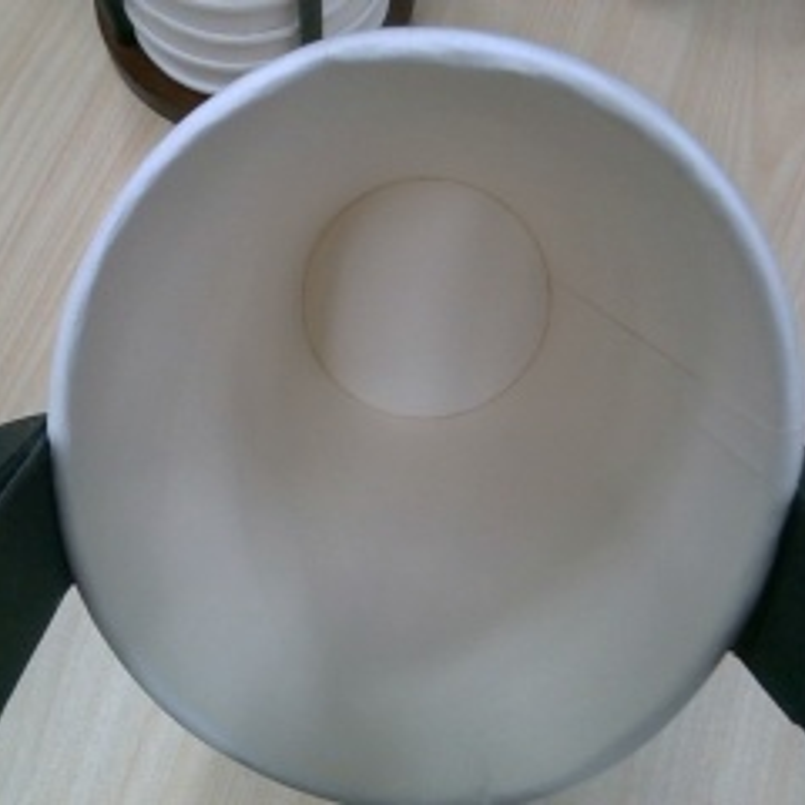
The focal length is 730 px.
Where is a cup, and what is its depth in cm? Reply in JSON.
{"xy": [427, 417], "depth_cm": 14.6}
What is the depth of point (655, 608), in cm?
8.6
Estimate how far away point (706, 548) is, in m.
0.083
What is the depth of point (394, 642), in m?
0.097
